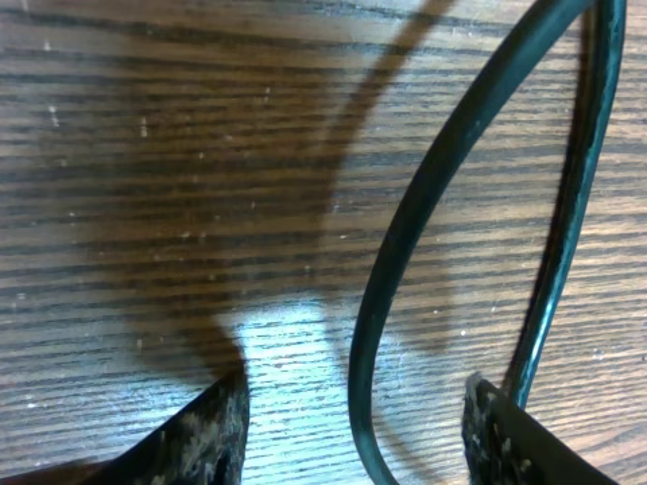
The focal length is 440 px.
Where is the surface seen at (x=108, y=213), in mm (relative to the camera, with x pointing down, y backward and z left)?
(-5, -79, 37)

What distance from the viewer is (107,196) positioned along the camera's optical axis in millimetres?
78

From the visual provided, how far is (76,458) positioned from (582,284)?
4.86 inches

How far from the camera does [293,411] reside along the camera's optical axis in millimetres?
104

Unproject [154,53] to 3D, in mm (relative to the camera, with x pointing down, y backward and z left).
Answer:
(-29, -70, 26)

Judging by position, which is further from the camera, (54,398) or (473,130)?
(54,398)

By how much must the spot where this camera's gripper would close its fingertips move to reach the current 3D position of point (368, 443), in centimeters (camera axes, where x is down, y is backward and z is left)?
(1.4, -0.7, -0.3)

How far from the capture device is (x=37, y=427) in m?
0.095

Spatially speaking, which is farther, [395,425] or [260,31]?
[395,425]

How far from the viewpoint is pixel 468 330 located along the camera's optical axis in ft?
0.335

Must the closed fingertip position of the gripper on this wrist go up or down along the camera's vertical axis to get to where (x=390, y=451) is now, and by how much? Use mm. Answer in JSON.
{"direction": "down", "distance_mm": 22}

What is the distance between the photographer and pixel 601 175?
90 mm

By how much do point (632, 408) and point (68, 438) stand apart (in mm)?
151

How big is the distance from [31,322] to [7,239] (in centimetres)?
1.7

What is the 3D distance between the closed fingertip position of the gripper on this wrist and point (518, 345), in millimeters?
44

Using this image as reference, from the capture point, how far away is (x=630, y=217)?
0.096 metres

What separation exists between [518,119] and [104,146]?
2.93 inches

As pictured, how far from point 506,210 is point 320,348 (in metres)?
0.050

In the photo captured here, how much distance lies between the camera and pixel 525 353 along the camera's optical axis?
4.19 inches

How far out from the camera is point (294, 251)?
0.087 meters

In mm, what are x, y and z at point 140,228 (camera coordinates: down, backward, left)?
(-3, -81, 32)

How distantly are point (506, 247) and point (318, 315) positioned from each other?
4.4cm

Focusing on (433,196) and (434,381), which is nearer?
(433,196)

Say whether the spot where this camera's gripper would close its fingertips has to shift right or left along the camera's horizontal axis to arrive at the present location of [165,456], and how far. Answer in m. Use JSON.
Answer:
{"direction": "left", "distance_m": 0.030}

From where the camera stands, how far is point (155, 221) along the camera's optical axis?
81 mm
